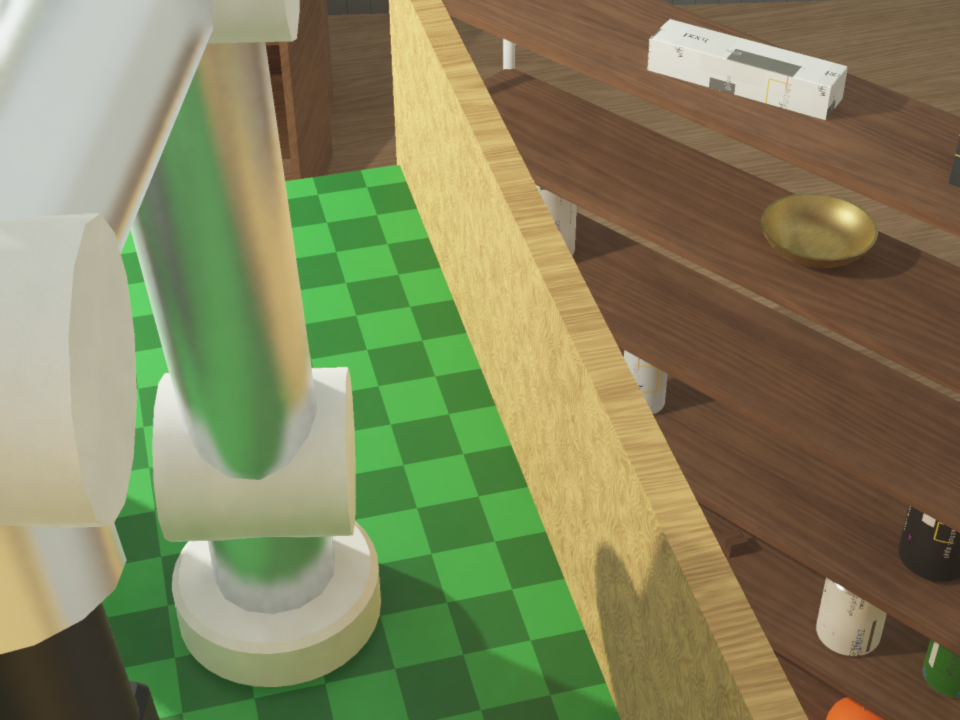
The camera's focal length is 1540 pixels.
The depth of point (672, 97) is 1496 millimetres.
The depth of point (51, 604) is 417 millimetres.
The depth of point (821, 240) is 1582 millimetres.
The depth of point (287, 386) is 687 millimetres.
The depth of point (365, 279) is 1072 millimetres.
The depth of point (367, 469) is 929 millimetres.
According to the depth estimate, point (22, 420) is 374 millimetres from the camera.
